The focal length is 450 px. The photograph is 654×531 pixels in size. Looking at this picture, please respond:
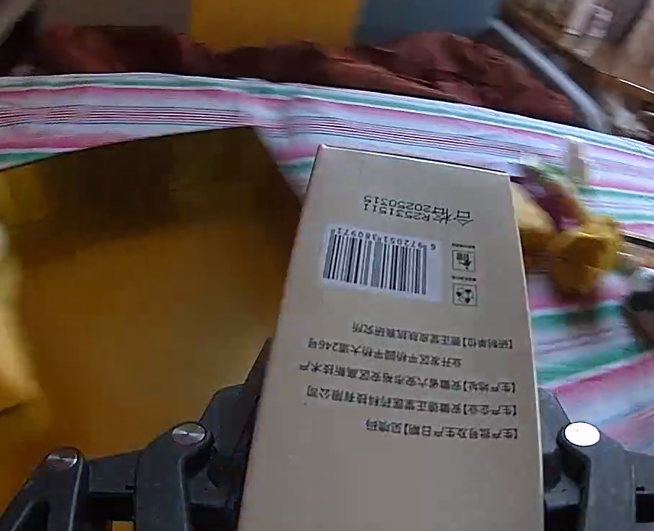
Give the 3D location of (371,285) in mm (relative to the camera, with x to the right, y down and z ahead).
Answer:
(9, 4, 93)

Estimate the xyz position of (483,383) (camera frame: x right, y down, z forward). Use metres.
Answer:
(0.030, 0.023, 0.081)

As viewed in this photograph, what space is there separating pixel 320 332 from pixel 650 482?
73 millimetres

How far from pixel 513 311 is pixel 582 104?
90.0cm

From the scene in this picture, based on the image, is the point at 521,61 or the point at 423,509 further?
the point at 521,61

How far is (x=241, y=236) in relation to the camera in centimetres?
32.9

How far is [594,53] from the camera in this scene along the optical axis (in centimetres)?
104.9

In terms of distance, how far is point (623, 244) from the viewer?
1.322 ft

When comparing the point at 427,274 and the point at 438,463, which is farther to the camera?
the point at 427,274

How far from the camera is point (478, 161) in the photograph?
477mm

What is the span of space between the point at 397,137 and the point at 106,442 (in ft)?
1.324

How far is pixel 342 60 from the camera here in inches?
20.72

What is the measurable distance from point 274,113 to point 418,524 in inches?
17.48

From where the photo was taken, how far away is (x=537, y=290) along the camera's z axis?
14.01 inches

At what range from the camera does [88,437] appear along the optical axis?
21.2 cm

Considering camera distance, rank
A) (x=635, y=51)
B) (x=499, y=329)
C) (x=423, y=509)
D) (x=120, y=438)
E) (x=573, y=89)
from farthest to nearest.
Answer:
(x=635, y=51) > (x=573, y=89) > (x=120, y=438) > (x=499, y=329) > (x=423, y=509)

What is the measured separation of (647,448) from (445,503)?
318mm

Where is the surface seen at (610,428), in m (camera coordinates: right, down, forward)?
(0.209, 0.130, 0.271)

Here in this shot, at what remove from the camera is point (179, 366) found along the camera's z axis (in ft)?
0.834

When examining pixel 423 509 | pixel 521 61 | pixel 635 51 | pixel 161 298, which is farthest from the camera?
pixel 635 51

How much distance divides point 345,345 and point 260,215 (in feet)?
0.885

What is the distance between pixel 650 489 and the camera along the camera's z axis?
59mm
